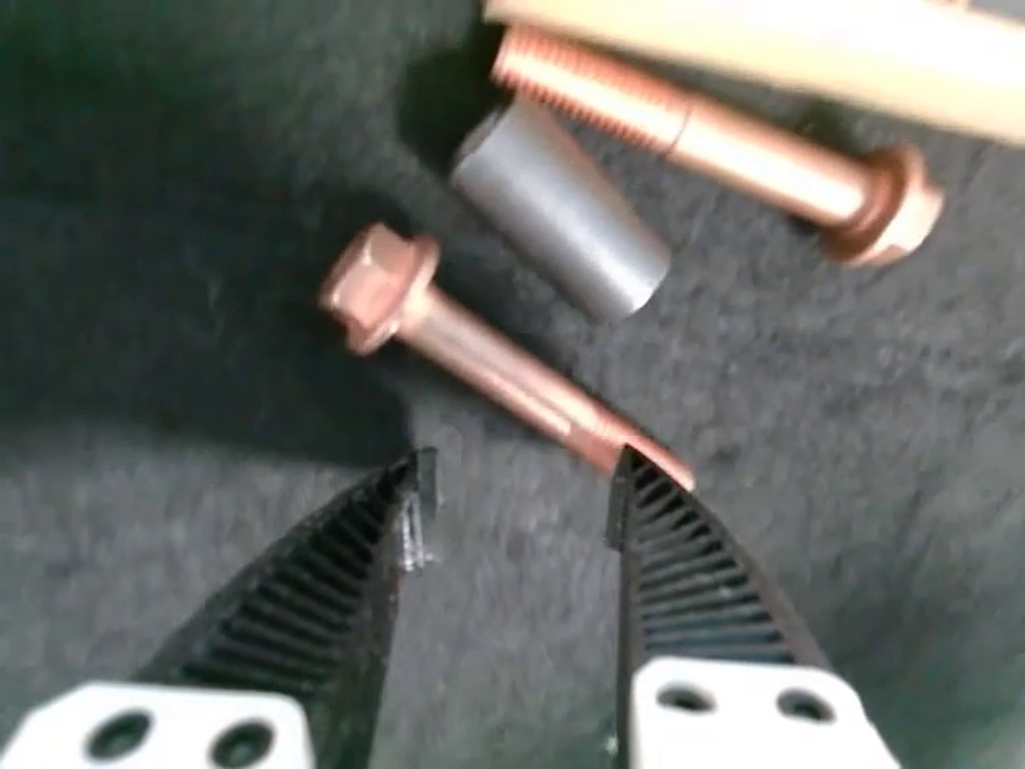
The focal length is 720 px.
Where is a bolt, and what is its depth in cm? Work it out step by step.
Location: (876, 204)
Edges: (538, 100), (934, 222)
Size in pixels = sqrt((934 - 538)^2 + (222 - 100)^2) = 414 px
True size: about 7.0 cm
Distance = focal length * true size / size in pixels = 720 * 7.0 / 414 = 12.2 cm
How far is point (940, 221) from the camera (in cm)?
13.8
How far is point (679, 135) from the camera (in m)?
0.118
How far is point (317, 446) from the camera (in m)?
0.127
